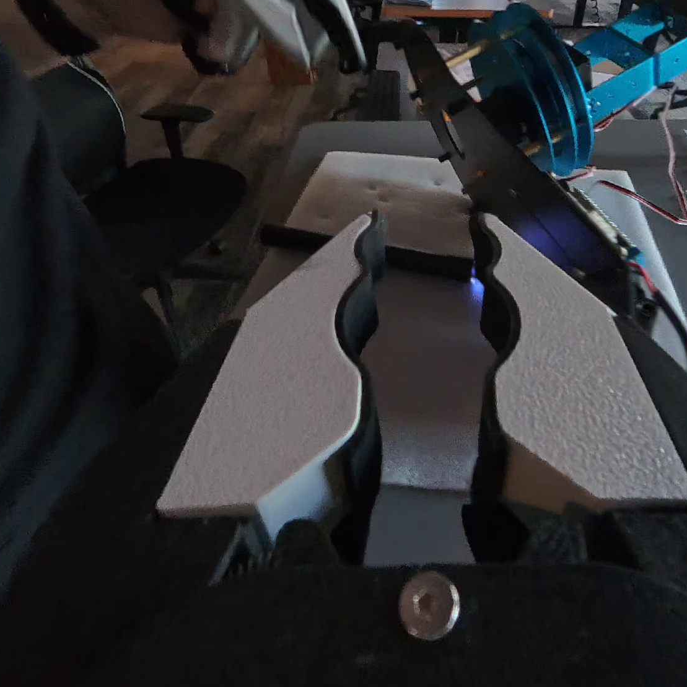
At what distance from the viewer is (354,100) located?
3016mm

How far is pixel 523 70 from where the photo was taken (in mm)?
266

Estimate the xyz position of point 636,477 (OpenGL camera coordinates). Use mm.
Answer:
(39, -18, -64)

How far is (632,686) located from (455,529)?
0.19 m

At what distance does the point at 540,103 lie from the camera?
0.28 m

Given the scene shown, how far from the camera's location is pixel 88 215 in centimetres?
34.6

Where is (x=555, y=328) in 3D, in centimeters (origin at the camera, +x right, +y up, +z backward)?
(3.9, 0.3, -8.6)

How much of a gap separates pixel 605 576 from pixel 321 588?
30 mm

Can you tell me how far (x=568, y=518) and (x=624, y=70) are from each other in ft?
1.07

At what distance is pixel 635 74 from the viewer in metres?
0.28

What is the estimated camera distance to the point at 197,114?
63.93 inches

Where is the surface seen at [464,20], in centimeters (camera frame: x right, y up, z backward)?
(53.3, 145.0, -196.5)

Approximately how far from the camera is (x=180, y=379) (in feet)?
0.29

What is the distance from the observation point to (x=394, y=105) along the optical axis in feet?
4.46

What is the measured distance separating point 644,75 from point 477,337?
0.21m

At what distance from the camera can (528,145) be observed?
29.0cm
